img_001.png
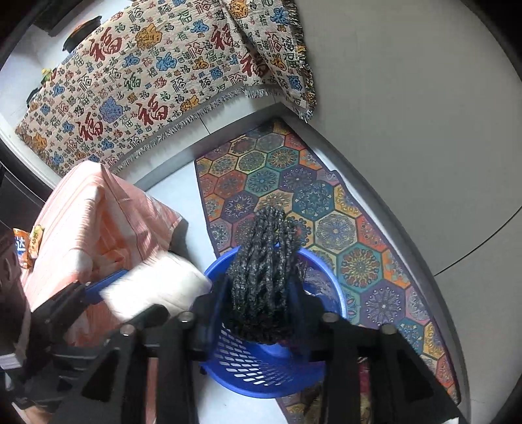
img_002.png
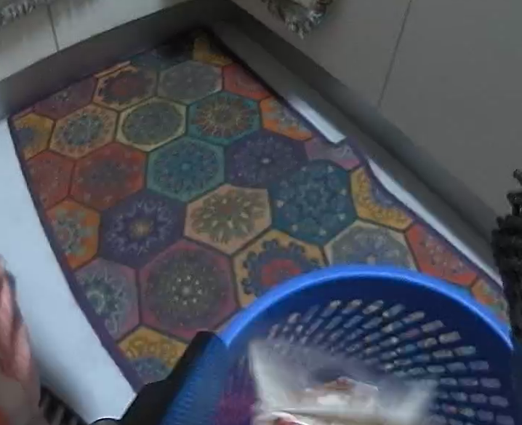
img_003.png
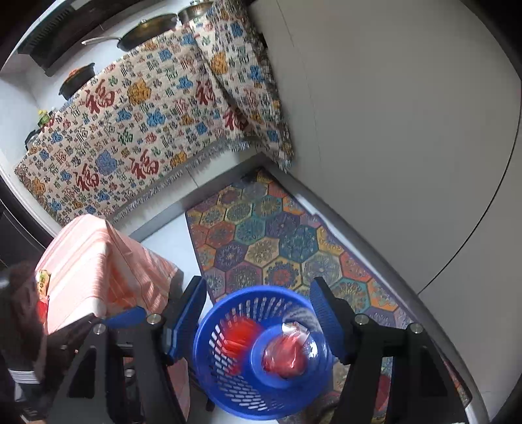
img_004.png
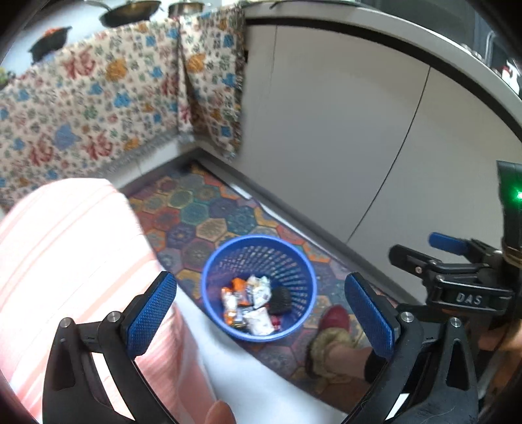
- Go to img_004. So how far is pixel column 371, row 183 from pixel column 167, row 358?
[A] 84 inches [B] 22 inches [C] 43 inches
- [B] 22 inches
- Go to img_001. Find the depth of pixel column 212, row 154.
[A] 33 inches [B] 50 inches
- [A] 33 inches
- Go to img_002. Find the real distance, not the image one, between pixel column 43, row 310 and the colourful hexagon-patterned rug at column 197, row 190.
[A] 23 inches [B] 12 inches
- [B] 12 inches
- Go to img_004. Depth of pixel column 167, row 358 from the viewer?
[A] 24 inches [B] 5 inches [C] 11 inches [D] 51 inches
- [B] 5 inches
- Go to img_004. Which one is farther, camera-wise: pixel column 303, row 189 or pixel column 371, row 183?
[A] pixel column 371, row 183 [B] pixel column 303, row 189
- [B] pixel column 303, row 189
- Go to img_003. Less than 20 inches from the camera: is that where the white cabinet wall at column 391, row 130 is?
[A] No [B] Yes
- [B] Yes
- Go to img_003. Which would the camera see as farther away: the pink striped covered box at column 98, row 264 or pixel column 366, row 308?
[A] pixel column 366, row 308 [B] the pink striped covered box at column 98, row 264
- [A] pixel column 366, row 308
